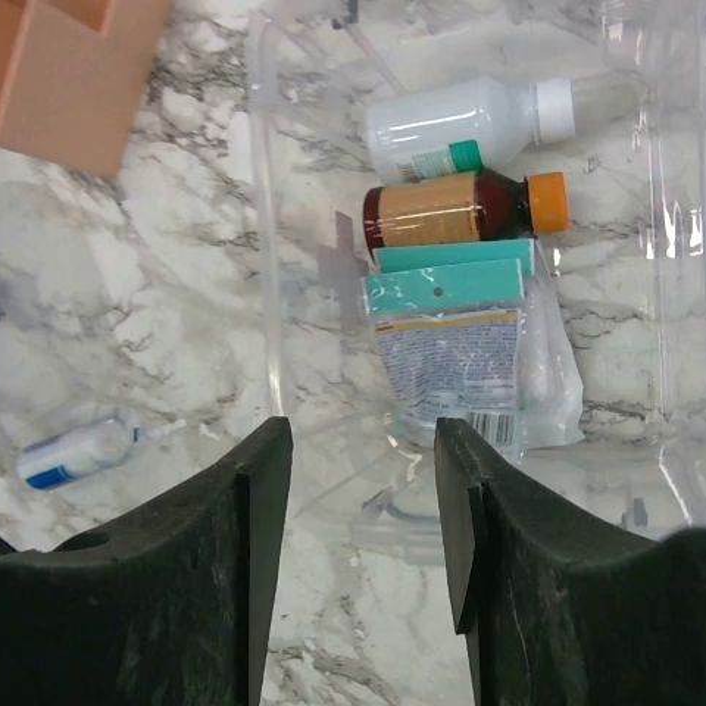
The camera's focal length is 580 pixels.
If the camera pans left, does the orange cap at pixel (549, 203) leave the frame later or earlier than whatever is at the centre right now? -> Earlier.
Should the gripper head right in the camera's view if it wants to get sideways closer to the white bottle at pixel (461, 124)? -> Yes.
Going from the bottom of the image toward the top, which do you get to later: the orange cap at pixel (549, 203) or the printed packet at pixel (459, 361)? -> The orange cap.
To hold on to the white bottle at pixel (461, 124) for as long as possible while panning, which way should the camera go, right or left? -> Right.
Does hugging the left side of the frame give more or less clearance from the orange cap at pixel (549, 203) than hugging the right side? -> More.
